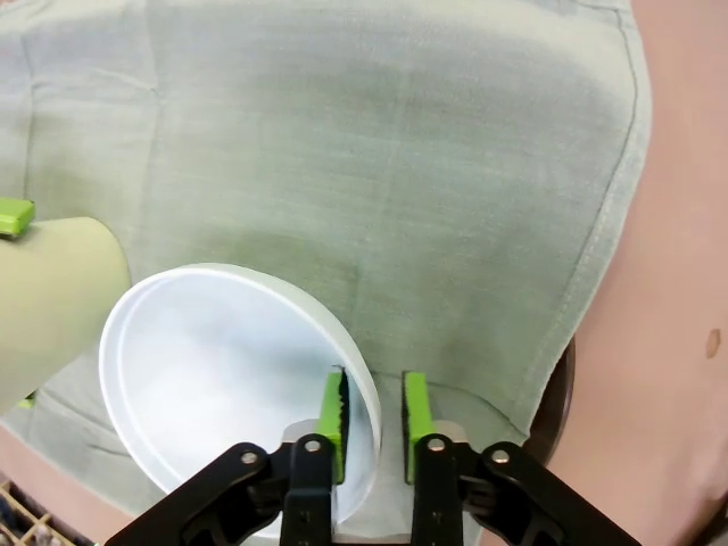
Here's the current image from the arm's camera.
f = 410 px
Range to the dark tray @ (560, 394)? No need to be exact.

It's about 6 inches away.

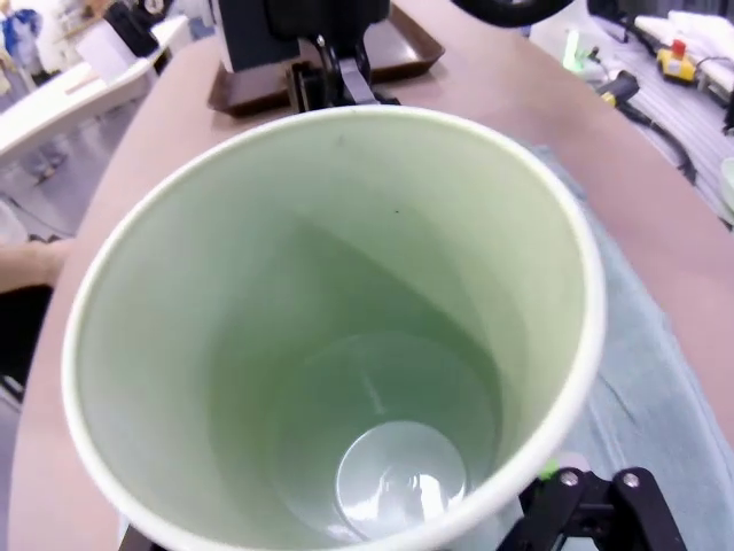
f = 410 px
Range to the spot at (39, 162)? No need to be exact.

It's about 96 inches away.

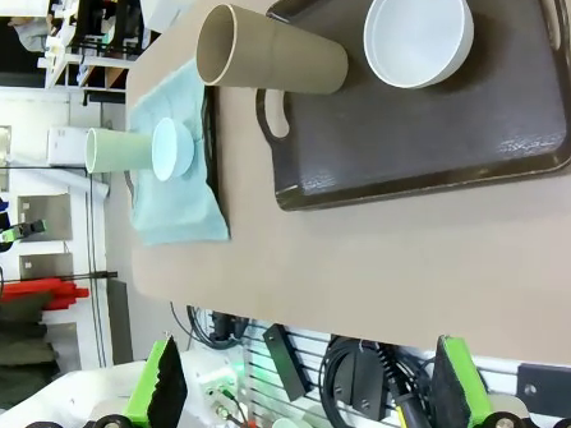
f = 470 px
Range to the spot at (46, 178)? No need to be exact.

It's about 132 inches away.

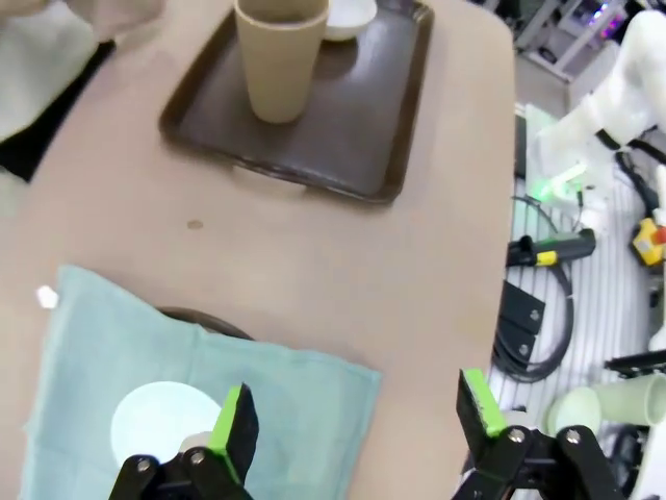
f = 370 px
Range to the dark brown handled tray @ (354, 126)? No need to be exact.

It's about 18 inches away.

